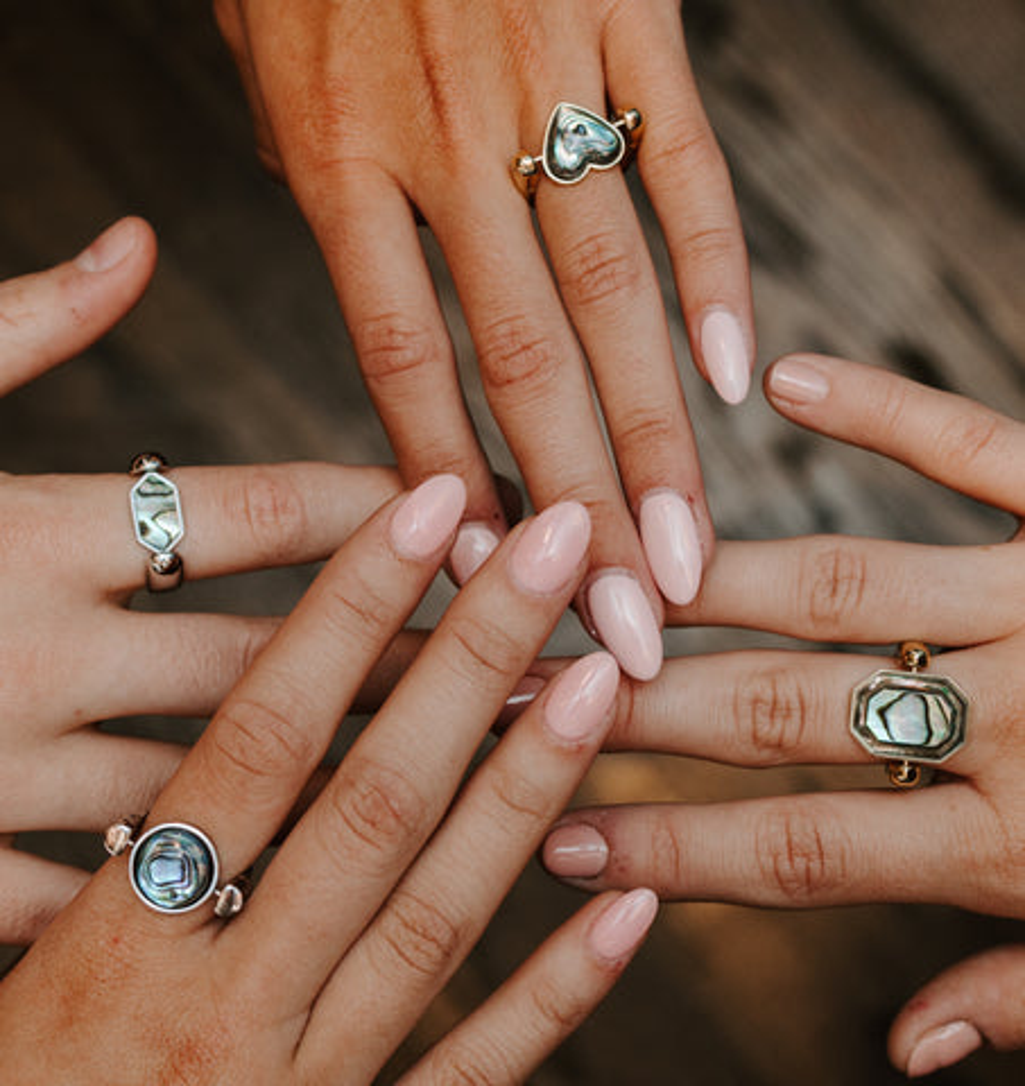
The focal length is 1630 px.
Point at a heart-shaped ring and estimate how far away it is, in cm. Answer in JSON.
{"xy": [578, 145], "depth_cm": 25.2}
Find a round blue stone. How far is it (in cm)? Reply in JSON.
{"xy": [173, 867], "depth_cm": 22.8}
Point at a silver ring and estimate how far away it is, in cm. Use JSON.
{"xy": [157, 521], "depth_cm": 25.5}
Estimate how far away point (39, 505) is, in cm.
25.2
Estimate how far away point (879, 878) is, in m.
0.258
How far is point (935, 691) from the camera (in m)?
0.251
